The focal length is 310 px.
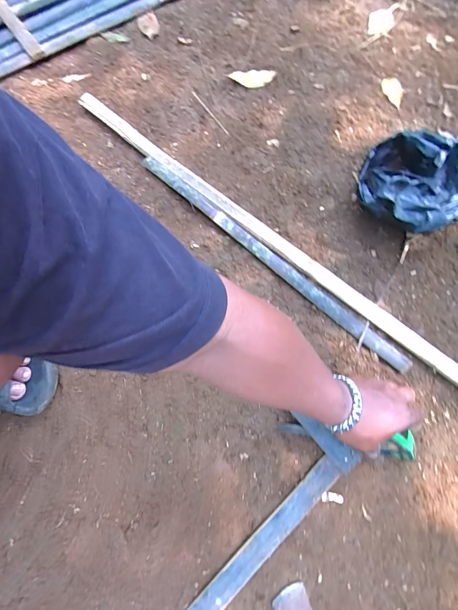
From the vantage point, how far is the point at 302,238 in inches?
22.38

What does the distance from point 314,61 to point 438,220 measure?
1.557ft

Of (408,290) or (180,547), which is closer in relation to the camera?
(180,547)

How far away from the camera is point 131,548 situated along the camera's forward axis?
435mm

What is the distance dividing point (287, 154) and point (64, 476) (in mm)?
676

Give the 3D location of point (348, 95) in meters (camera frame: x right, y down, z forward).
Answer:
(0.259, -0.453, 0.677)

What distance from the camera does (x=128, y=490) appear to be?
454mm

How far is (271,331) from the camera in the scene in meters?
0.244

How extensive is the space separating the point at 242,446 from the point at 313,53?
0.829m

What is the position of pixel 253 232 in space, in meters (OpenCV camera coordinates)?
(0.044, -0.130, 0.561)

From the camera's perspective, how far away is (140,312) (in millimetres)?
172

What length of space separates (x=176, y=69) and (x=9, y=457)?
2.628ft

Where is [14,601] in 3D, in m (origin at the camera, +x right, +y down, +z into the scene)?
(-0.284, 0.395, 0.416)

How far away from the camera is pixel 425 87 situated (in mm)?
678

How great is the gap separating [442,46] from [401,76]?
14.4 cm

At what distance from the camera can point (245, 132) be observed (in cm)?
64.3

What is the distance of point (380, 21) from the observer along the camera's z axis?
0.739 m

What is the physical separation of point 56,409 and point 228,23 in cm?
88.8

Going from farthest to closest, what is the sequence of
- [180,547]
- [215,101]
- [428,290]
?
[215,101] > [428,290] > [180,547]

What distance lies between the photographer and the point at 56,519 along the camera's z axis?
1.458 ft

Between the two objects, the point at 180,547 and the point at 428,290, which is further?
the point at 428,290

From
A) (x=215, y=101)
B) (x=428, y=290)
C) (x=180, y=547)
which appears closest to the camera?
(x=180, y=547)
